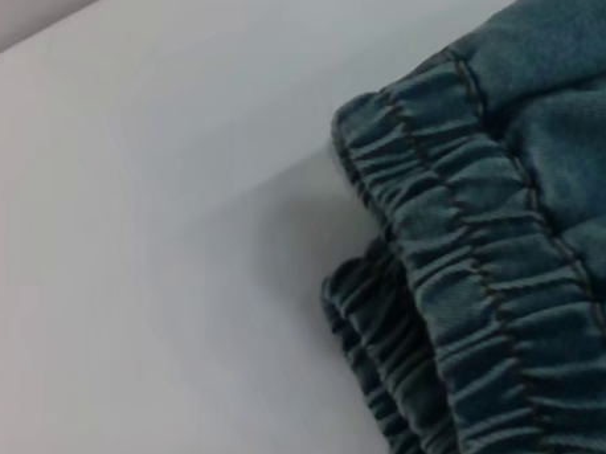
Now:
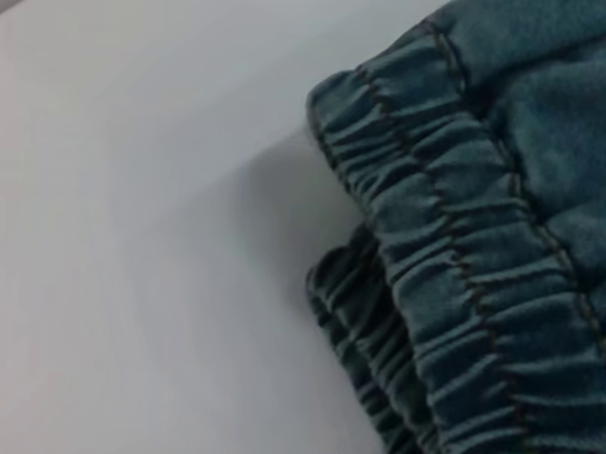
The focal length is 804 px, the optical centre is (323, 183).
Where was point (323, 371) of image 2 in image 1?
[334, 378]
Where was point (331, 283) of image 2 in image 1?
[345, 291]
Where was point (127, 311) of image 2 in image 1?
[148, 313]
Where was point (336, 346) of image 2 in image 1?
[348, 352]
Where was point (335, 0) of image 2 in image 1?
[361, 30]
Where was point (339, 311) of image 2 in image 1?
[352, 318]
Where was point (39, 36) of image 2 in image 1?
[79, 52]
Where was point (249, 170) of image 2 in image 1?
[272, 185]
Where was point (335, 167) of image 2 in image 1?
[356, 182]
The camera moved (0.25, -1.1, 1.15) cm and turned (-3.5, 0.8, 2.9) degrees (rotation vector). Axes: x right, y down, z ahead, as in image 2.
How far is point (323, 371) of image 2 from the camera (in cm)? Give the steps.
Match in image 1: (334, 378)
Lens distortion: small
Corrected for the turn = (334, 378) rotated by (3.5, -0.8, -2.9) degrees = (331, 326)
Parallax in y = 326 - 371 = -45 px
Pixels from centre = 326 - 183 = 143 px
Depth = (focal length * move down - pixels from centre * move ahead) / parallax = (804 * (-1.1) - 143 * 1.15) / (-45) = (-884.4 - 164.45) / (-45) = -1048.85 / (-45) = 23.3 cm
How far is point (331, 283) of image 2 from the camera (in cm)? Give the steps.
Match in image 1: (345, 291)
Lens distortion: small
Corrected for the turn = (345, 291) rotated by (3.5, -0.8, -2.9) degrees = (338, 240)
Parallax in y = 240 - 283 = -43 px
Pixels from centre = 240 - 183 = 57 px
Depth = (focal length * move down - pixels from centre * move ahead) / parallax = (804 * (-1.1) - 57 * 1.15) / (-43) = (-884.4 - 65.55) / (-43) = -949.95 / (-43) = 22.1 cm
